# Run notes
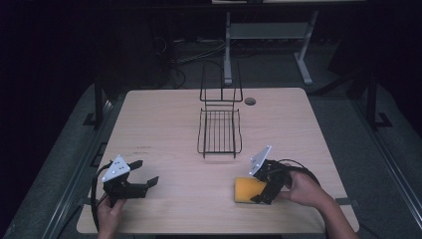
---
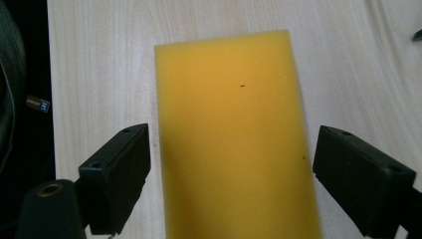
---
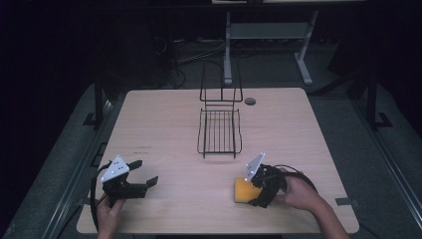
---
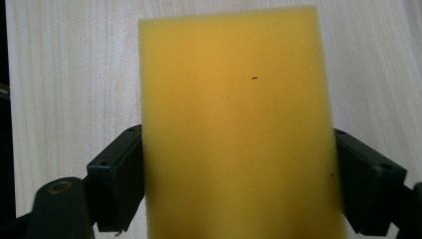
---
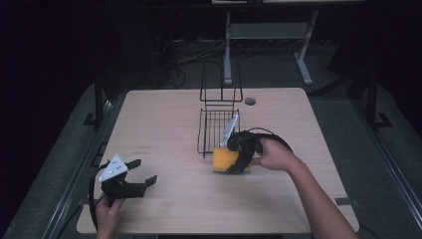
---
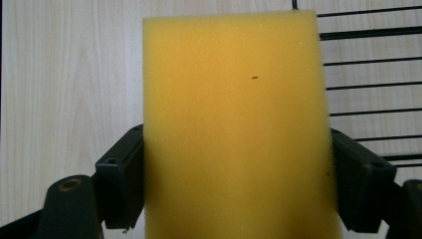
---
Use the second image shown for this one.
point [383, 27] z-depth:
138 mm
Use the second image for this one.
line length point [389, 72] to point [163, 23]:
150 mm
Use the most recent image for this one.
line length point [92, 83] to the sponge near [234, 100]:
158 mm
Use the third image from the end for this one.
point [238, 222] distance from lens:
70 mm
